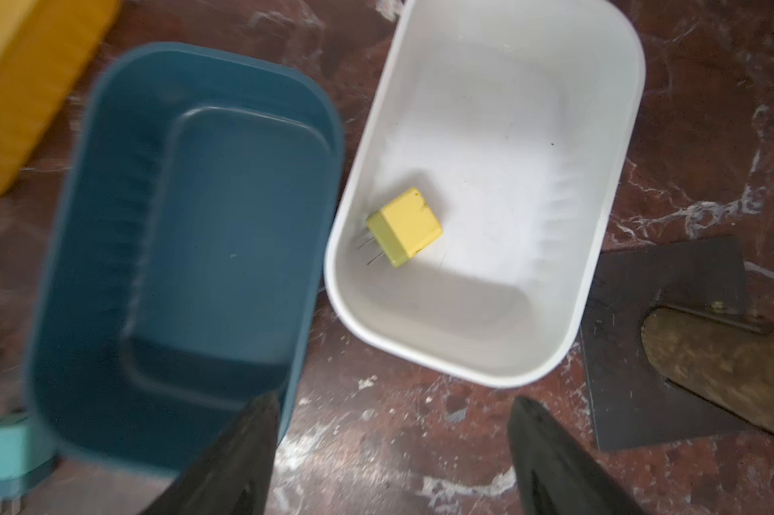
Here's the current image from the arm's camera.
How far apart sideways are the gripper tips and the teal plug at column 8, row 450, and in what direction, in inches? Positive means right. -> -10.7
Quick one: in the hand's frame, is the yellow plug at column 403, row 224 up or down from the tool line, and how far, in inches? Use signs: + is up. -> -1.0
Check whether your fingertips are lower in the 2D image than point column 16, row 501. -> No.
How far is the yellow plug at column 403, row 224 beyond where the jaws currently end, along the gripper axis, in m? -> 0.157
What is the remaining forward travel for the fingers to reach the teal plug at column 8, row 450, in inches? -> 3.1
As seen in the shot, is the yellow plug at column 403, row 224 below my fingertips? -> No.
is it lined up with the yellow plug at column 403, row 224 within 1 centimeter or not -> No.
